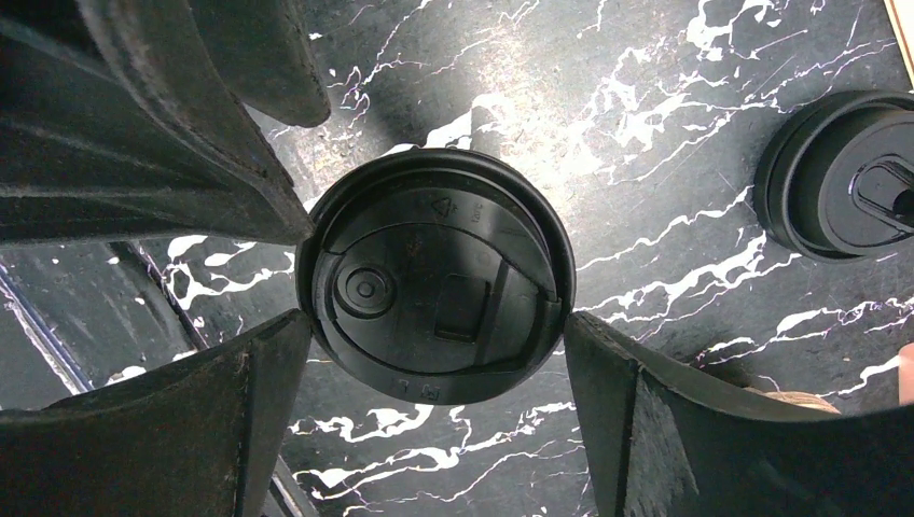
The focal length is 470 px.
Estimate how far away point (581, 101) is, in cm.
23.9
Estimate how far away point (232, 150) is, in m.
0.08
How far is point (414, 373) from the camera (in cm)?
14.6
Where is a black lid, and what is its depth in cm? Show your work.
Location: (435, 291)
Endpoints: (299, 276), (573, 276)
Size in pixels = 573 − 299 = 274 px
Physical size ≈ 8.4 cm
Distance from the camera = focal length × physical size / size in pixels = 470 × 8.4 / 274 = 14.4 cm
